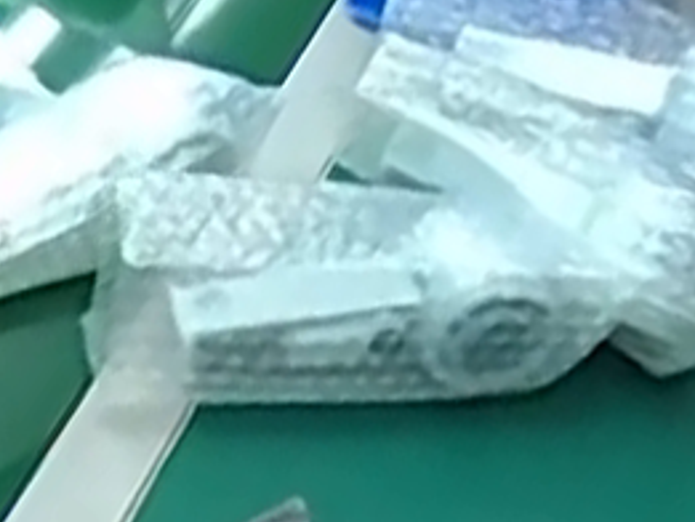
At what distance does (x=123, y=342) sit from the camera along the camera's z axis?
2.398 feet

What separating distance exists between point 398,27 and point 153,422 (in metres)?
0.249

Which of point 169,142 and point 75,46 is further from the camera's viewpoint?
point 75,46

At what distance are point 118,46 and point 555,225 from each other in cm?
35.4

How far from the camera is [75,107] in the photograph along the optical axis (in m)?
0.801

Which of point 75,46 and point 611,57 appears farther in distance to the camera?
point 75,46

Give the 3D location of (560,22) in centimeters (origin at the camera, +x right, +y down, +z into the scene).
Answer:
(9.8, -11.1, 88.1)

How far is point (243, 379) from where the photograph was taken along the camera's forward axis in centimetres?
73.3

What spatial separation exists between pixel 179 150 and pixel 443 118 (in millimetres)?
118

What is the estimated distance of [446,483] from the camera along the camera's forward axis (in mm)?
792

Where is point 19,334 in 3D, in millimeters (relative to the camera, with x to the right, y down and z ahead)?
(-139, 32, 788)

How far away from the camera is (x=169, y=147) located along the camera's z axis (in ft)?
2.642

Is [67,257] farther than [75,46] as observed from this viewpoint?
No

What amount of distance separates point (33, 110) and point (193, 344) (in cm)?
12.8

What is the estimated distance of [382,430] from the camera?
768 mm

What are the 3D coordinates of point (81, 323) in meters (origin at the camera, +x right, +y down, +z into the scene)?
(-0.110, 0.026, 0.771)

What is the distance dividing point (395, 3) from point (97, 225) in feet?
0.763

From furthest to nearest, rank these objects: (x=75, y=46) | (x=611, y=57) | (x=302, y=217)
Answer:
(x=75, y=46) > (x=611, y=57) > (x=302, y=217)

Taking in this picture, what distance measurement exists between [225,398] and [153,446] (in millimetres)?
39

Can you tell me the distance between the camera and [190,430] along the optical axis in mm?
749

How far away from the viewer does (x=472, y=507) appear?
2.624 feet

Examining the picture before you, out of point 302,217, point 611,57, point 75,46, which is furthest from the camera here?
point 75,46

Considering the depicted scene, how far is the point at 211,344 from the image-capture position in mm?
742
